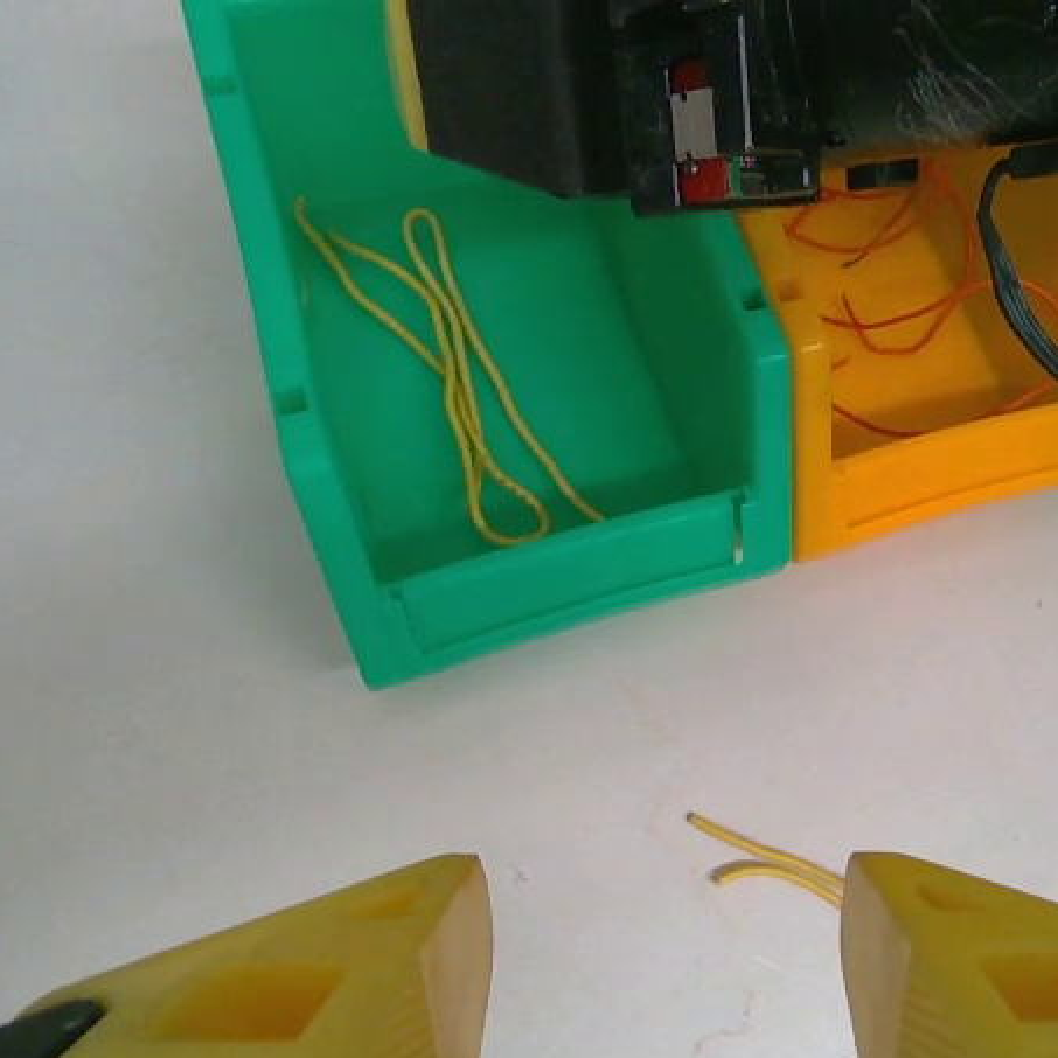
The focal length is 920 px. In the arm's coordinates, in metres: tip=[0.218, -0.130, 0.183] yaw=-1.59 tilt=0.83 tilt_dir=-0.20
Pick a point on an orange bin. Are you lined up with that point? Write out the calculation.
Orange bin: at (977, 468)
Where the gripper would land, going straight down: (549, 904)
Gap right in the picture: about 0.120 m
Gap up in the picture: about 0.118 m
Picture right, in the arm's axes = (cos(yaw), sin(yaw)) = (cos(-1.59), sin(-1.59)) = (-0.019, -1.000)
Picture up, in the arm's axes = (-sin(yaw), cos(yaw)) = (1.000, -0.019)
Move = gap right * picture right + gap up * picture up = 0.120 * (-0.019, -1.000) + 0.118 * (1.000, -0.019) = (0.116, -0.122) m
Goal = tip + move = (0.218, -0.130) + (0.116, -0.122) = (0.334, -0.252) m
Distance to move = sqrt(0.116^2 + (-0.122)^2) = 0.168 m
Lined up (within 0.02 m)? 0.168 >= 0.02, so no
